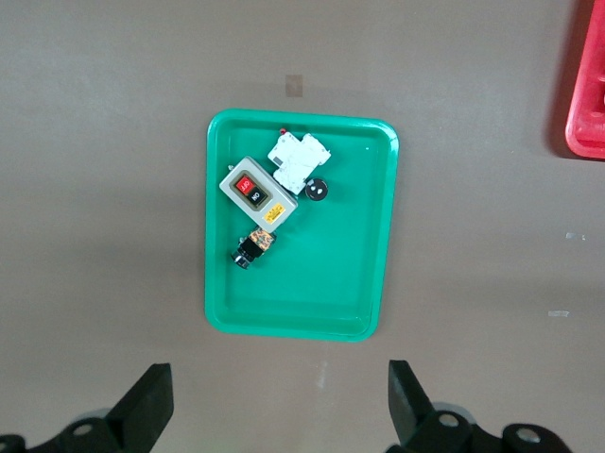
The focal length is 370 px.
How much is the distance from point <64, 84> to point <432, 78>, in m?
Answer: ~0.519 m
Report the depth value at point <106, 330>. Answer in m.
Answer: Roughly 0.600 m from the viewpoint.
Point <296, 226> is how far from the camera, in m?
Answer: It's 0.554 m away.
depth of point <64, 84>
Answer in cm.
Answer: Roughly 51.6 cm.
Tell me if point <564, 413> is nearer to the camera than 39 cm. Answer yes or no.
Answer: no
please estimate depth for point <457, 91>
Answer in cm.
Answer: Somewhere near 50.8 cm.
